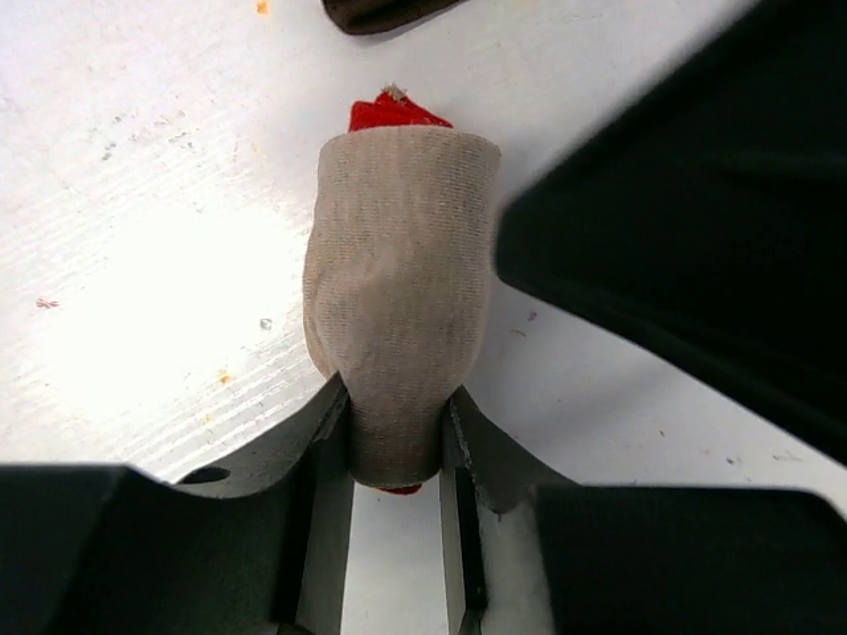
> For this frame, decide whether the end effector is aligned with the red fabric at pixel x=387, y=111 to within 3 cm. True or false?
False.
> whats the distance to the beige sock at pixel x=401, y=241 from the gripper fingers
Around 5.2 cm, I'd say.
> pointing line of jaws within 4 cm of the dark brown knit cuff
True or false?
False.
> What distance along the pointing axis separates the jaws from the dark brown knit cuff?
That'd be 7.1 cm.
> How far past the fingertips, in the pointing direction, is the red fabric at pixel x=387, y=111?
2.9 cm in the pointing direction.
